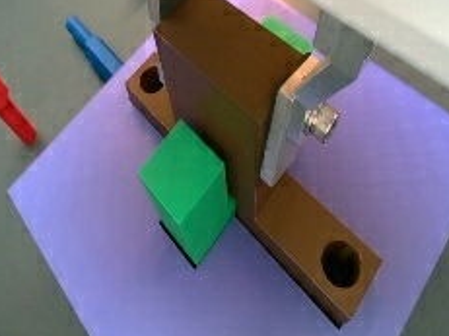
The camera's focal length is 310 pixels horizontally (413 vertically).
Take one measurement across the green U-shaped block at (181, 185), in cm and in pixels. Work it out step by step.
True size ≈ 5.5 cm
Edges: (154, 156), (222, 228)
Size in the image = sqrt((222 - 154)^2 + (228 - 156)^2) = 99 px
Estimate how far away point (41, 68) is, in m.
0.335
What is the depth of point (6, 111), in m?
0.268
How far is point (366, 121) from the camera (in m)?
0.202
